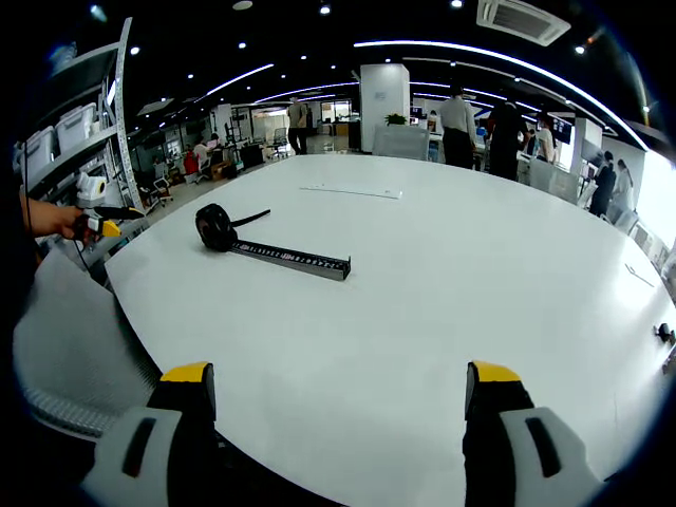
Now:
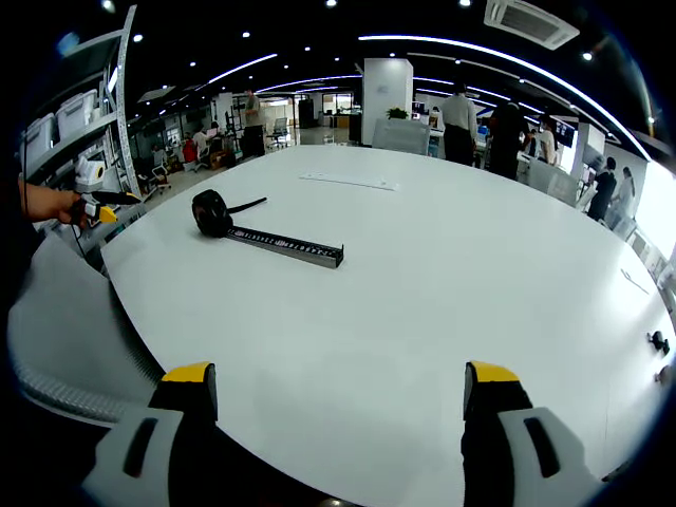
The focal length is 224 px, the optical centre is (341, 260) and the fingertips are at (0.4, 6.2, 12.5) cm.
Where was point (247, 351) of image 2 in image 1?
[254, 362]
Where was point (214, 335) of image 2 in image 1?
[220, 347]
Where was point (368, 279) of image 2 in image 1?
[375, 290]
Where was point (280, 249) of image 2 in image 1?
[286, 263]
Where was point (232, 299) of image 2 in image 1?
[239, 314]
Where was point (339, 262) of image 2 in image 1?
[346, 274]
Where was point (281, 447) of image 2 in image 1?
[285, 452]
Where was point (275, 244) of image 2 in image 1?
[281, 257]
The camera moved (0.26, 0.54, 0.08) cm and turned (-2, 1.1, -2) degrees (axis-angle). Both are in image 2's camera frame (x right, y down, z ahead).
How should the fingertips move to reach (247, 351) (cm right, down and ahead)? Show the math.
Match in image 1: (254, 362)
Lens distortion: too large to triangulate
Depth ~ 20.8 cm
Right of the camera ~ -9.9 cm
Down from the camera ~ 9.6 cm
Offset = (right, down, depth) - fingertips = (-9.9, 9.6, 20.8) - (0.4, 6.2, 12.5) = (-10.3, 3.4, 8.3) cm
Would closing now pinch that exact spot? no
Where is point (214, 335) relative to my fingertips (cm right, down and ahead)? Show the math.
Match in image 1: (220, 347)
Lens distortion: too large to triangulate
Depth ~ 22.0 cm
Right of the camera ~ -14.8 cm
Down from the camera ~ 8.7 cm
Offset = (right, down, depth) - fingertips = (-14.8, 8.7, 22.0) - (0.4, 6.2, 12.5) = (-15.2, 2.5, 9.5) cm
Would closing now pinch that exact spot? no
